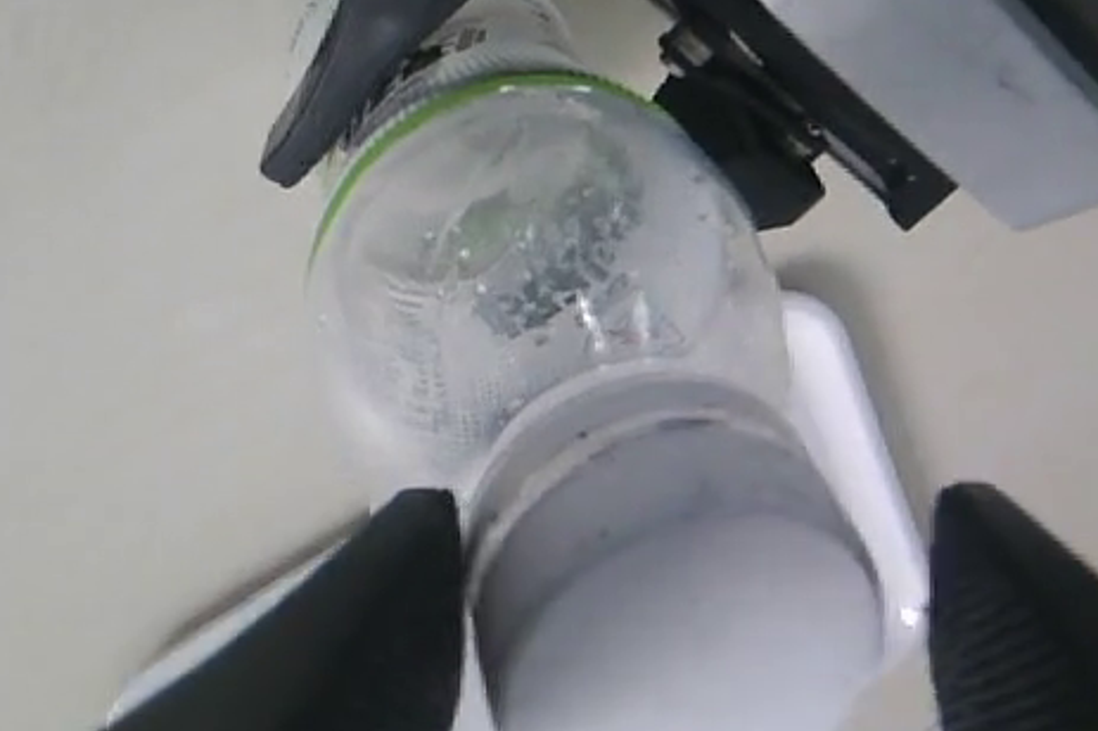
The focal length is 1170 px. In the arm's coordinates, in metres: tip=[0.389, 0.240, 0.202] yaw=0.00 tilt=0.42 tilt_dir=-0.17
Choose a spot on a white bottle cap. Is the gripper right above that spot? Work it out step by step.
White bottle cap: pixel (667, 665)
Where the gripper would land: (705, 574)
Offset right in the picture ≈ -0.008 m
Offset up in the picture ≈ -0.002 m
Picture right, in the arm's axes = (cos(yaw), sin(yaw)) = (cos(0.00), sin(0.00)) = (1.000, 0.000)
Picture up, in the arm's axes = (-sin(yaw), cos(yaw)) = (0.000, 1.000)
Move = offset right × picture right + offset up × picture up = -0.008 × (1.000, 0.000) + (-0.002) × (0.000, 1.000) = (-0.008, -0.002) m
Target = tip + move = (0.389, 0.240) + (-0.008, -0.002) = (0.381, 0.238) m
Distance to move = √((-0.008)² + (-0.002)²) = 0.008 m
Lined up (within 0.02 m)? 0.008 < 0.02, so yes
